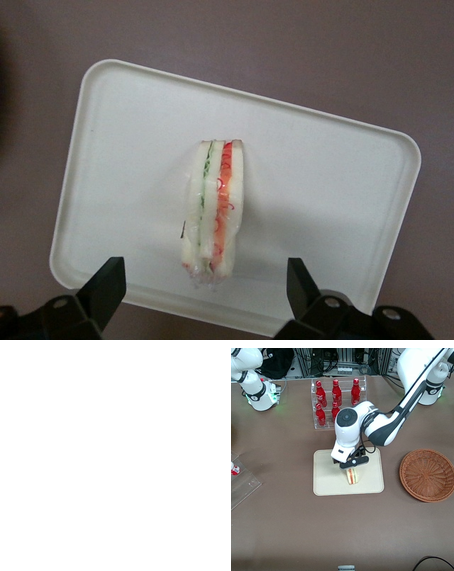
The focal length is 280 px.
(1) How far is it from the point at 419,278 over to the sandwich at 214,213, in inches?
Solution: 10.5
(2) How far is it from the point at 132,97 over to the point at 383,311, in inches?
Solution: 11.6
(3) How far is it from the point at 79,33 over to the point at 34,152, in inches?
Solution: 5.6
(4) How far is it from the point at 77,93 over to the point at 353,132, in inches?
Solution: 12.2
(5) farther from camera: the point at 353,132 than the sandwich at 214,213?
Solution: Yes.
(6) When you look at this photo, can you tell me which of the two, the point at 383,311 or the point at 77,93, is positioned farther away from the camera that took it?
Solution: point at 77,93
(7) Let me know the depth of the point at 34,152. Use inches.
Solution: 12.3
